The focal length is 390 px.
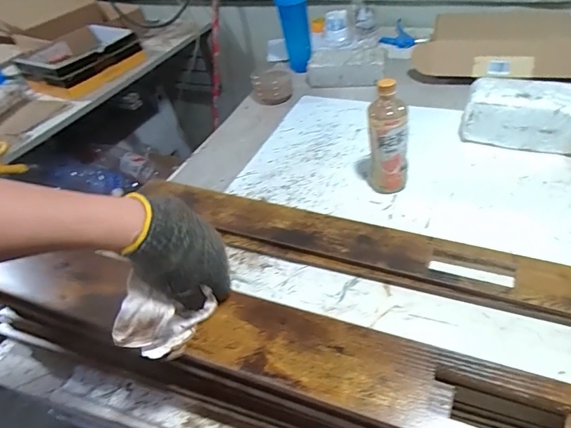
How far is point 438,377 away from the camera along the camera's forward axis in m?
0.350

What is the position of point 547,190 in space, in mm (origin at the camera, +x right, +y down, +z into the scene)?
(481, -45, 651)

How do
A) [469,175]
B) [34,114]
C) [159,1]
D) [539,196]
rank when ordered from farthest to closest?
[159,1], [34,114], [469,175], [539,196]

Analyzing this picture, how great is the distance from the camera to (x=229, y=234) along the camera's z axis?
700 millimetres

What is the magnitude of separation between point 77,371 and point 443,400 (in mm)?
489

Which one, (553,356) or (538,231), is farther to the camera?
(538,231)

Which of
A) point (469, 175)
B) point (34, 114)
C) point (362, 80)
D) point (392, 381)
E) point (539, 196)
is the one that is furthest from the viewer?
point (34, 114)

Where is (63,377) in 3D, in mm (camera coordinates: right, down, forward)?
(-295, 225, 575)

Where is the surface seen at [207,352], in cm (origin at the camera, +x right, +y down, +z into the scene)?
(-7.6, 14.2, 41.0)

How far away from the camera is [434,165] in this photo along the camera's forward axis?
2.480ft

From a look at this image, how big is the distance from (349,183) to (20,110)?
1.214 meters

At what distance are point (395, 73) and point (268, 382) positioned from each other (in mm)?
912

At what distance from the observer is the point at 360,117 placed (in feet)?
3.101

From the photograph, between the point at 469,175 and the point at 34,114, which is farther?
the point at 34,114

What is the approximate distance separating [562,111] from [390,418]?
25.58 inches

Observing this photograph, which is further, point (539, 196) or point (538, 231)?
point (539, 196)

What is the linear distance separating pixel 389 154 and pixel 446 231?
16.6cm

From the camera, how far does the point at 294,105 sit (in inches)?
41.46

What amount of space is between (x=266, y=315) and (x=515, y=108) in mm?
618

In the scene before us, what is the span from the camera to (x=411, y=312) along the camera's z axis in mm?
527

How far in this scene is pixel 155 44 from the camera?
68.79 inches

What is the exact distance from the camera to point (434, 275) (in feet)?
1.769

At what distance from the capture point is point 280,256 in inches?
25.68
